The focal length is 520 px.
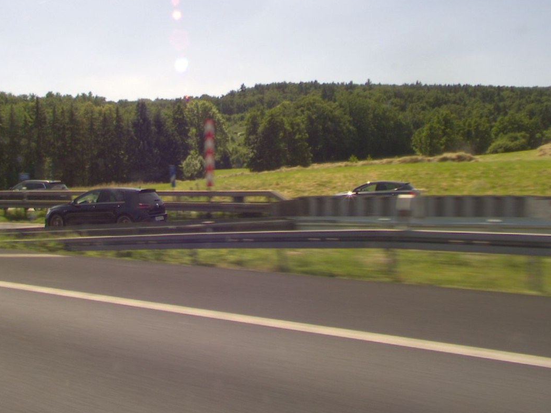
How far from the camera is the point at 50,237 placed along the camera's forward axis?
1222 centimetres

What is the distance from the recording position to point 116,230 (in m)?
13.3

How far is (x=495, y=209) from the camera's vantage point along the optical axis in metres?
16.0

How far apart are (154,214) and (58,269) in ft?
19.3

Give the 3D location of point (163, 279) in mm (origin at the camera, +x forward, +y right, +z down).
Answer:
(8307, -1831, 1148)

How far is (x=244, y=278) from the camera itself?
28.0 feet

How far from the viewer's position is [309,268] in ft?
31.4

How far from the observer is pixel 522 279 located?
337 inches

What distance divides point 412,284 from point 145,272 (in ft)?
14.5

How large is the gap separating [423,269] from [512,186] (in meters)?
25.3

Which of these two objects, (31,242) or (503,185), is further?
(503,185)

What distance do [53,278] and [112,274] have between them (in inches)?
38.7

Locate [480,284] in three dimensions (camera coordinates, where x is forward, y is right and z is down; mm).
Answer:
(8626, 3094, 1134)

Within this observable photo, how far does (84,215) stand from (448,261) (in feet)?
35.3

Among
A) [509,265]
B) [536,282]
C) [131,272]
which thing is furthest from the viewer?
[509,265]

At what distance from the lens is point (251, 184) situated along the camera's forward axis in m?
37.9

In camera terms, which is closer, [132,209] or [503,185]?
[132,209]

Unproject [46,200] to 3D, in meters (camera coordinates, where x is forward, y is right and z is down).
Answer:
(21.11, -9.87, -0.22)

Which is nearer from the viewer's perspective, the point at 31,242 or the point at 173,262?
the point at 173,262

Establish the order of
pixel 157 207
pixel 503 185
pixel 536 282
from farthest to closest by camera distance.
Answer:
pixel 503 185, pixel 157 207, pixel 536 282

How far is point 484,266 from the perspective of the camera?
10.1m

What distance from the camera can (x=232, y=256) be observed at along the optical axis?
35.0ft

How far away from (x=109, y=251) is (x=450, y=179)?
2670 centimetres
